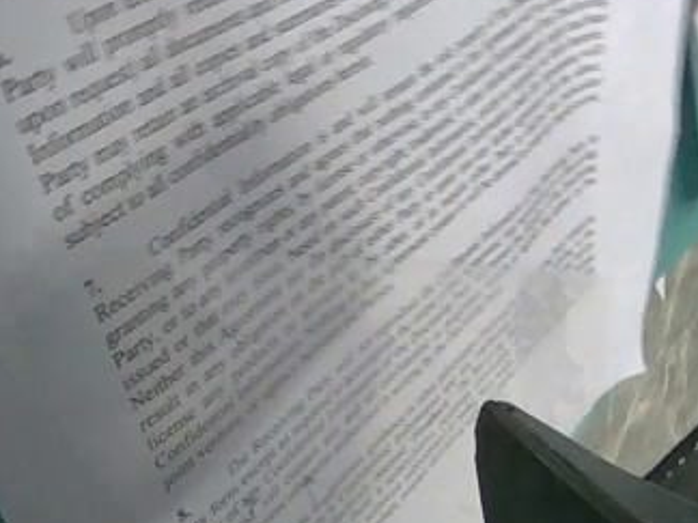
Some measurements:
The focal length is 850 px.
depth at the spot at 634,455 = 0.412 metres
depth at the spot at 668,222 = 0.347 metres
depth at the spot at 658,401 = 0.407 metres
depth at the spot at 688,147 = 0.336 metres
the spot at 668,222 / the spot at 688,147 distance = 0.030 metres
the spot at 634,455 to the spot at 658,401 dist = 0.029 metres
